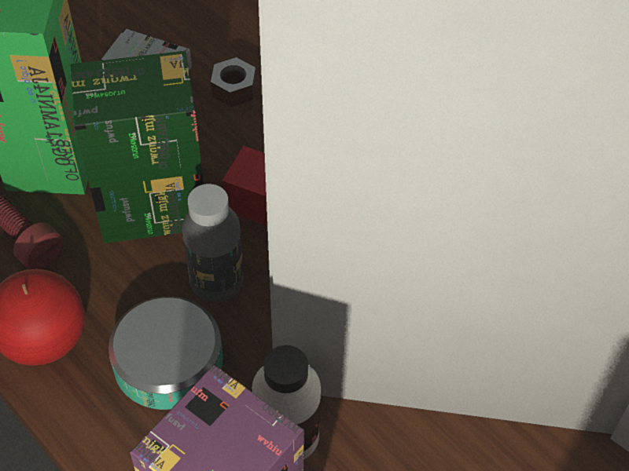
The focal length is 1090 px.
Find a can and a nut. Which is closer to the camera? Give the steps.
Can: pixel (163, 350), depth ≈ 82.3 cm
Nut: pixel (231, 74), depth ≈ 102.6 cm
Comparison: 82.3 < 102.6
Closer: can
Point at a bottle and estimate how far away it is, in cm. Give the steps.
Pixel: (212, 245)
Endpoints: (184, 245), (240, 240)
Size in the image = √((240 − 184)² + (245 − 240)²) = 56 px
True size ≈ 4.3 cm
Depth = focal length × true size ÷ size in the image = 1090 × 4.3 ÷ 56 = 83.7 cm
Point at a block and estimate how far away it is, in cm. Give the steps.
Pixel: (248, 185)
Endpoints: (242, 148), (245, 217)
Size in the image = √((245 − 242)² + (217 − 148)²) = 69 px
True size ≈ 6.0 cm
Depth = focal length × true size ÷ size in the image = 1090 × 6.0 ÷ 69 = 94.8 cm
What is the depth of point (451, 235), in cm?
65.0
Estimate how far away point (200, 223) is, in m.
0.81
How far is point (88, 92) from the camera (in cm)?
81.9
